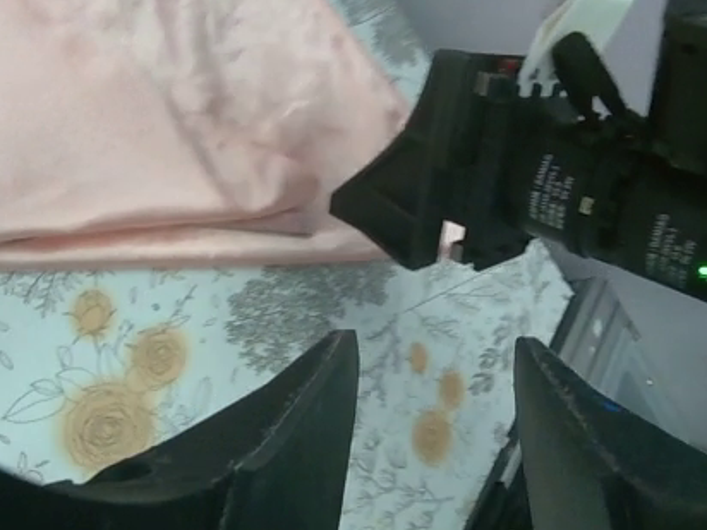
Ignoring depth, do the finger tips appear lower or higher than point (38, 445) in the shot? Higher
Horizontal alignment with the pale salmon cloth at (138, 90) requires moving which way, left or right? left
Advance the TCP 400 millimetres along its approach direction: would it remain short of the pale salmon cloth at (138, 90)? Nope
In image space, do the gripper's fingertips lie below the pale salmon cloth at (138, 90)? Yep
